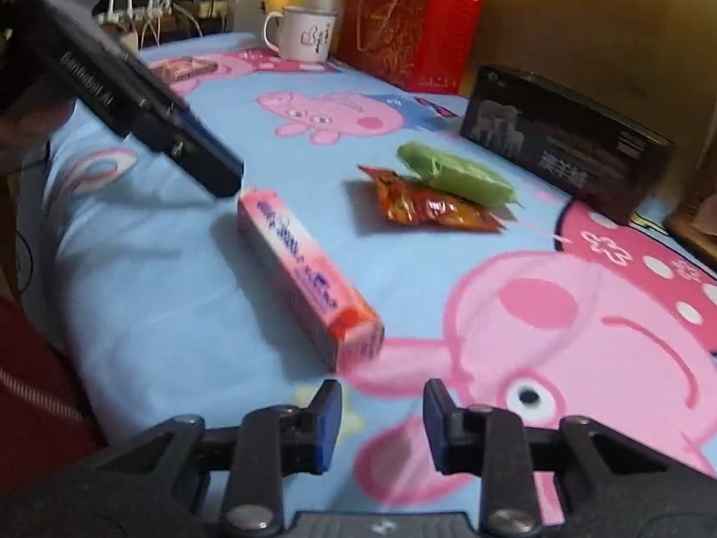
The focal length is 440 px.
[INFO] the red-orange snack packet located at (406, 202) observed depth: 10.8 inches.
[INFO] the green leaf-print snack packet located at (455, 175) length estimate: 3.5 inches.
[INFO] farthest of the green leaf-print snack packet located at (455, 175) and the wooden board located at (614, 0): The wooden board.
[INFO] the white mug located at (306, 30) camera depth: 23.1 inches.
